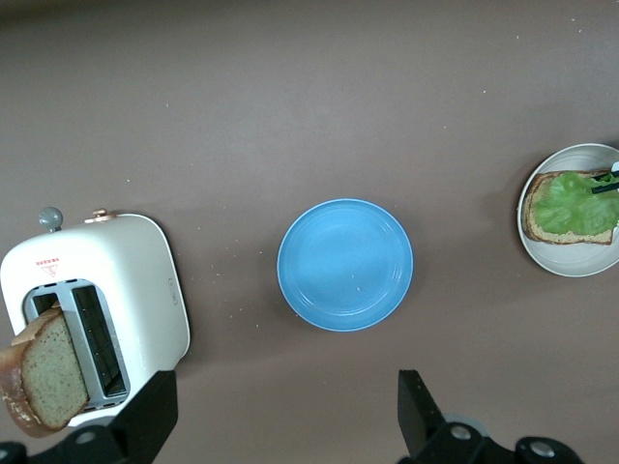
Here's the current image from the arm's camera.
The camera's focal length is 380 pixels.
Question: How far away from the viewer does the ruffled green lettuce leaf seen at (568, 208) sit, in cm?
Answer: 53.5 centimetres

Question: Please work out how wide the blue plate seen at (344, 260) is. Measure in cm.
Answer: 19.8 centimetres

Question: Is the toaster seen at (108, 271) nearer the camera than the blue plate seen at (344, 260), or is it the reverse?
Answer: The toaster

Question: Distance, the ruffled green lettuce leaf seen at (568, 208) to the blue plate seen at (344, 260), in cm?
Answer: 33.0 centimetres

